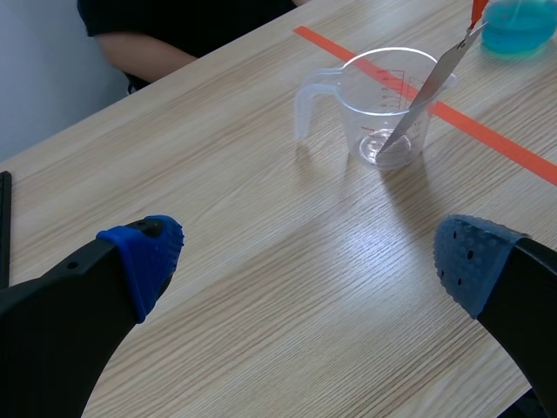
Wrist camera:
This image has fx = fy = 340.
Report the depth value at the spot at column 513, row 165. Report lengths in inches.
13 in
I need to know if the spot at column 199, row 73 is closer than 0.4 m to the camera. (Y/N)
N
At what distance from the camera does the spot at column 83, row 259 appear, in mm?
79 mm
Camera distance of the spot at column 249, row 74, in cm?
51 cm
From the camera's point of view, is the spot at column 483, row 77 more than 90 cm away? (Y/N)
N
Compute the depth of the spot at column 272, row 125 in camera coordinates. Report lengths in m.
0.43 m
